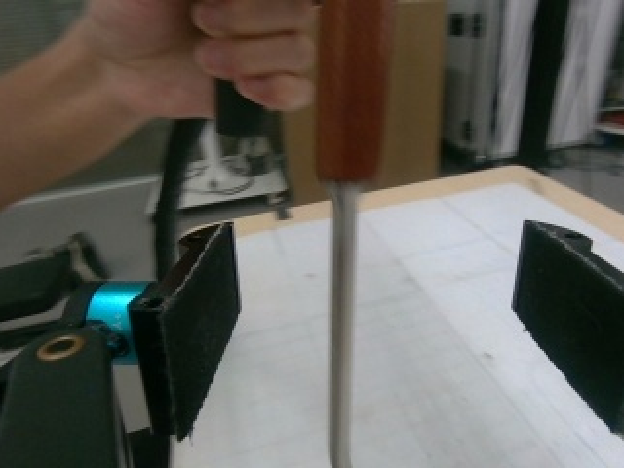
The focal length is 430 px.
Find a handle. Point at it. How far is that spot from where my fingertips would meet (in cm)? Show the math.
Where the fingertips would meet: pixel (366, 258), depth ≈ 11.2 cm
Handle: pixel (240, 114), depth ≈ 19.7 cm
Ahead = object depth − fingertip depth = 19.7 − 11.2 = 8.5 cm
Right of the fingertips ≈ -5.2 cm
Down from the fingertips ≈ -6.2 cm
Total distance = √(ahead² + right² + down²) = √(8.5² + (-5.2)² + (-6.2)²) = 11.7 cm
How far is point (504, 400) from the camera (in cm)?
31.8
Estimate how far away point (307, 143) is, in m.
1.914
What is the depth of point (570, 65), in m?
2.165
